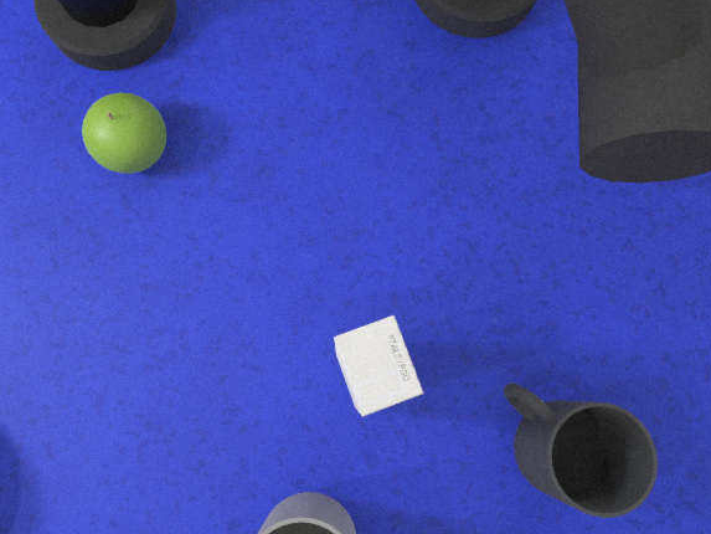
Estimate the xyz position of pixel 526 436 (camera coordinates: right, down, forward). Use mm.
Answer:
(137, 135, 509)

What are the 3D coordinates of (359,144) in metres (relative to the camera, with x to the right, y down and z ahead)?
(0.003, -0.113, 0.588)

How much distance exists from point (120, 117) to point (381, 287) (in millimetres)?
260

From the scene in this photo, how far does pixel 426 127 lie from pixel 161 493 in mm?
394

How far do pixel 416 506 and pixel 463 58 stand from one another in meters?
0.41

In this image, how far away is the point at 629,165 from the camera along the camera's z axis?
0.43 meters

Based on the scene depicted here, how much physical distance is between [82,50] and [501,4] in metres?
0.38

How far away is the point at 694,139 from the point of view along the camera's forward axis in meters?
0.39

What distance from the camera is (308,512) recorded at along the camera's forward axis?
44.2 cm

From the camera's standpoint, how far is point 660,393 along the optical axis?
551 mm

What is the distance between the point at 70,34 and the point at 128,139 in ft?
0.42

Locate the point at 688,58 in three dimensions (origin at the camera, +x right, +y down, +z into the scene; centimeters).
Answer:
(20.0, -12.5, 38.2)

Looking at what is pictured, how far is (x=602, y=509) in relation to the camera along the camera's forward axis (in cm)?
45.8

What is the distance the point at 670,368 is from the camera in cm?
55.5

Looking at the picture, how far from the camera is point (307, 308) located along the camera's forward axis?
0.56 metres

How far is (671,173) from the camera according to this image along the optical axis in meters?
0.44

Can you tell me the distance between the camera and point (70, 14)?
21.97 inches
